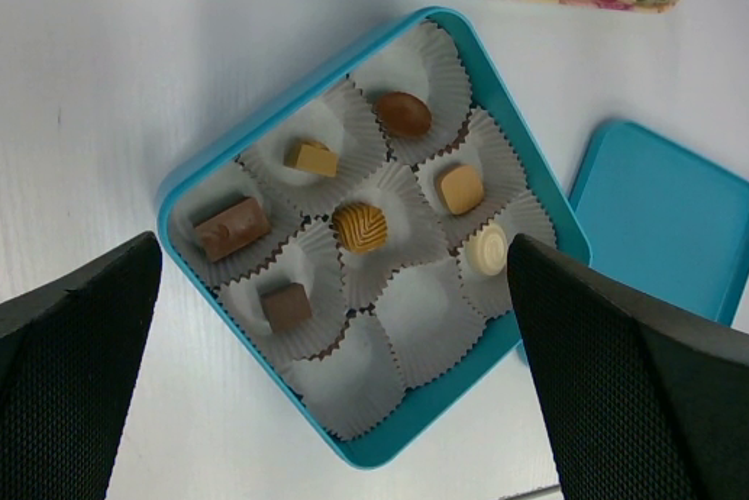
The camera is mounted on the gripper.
Operator: To set a sponge in the same half of the image as the teal lid located at (674, 226), should the robot put it in the left or right half?
Robot: Right.
Operator: Seen from the camera, to align the gripper with the teal lid located at (674, 226), should I move the gripper left or right?
Robot: Right.
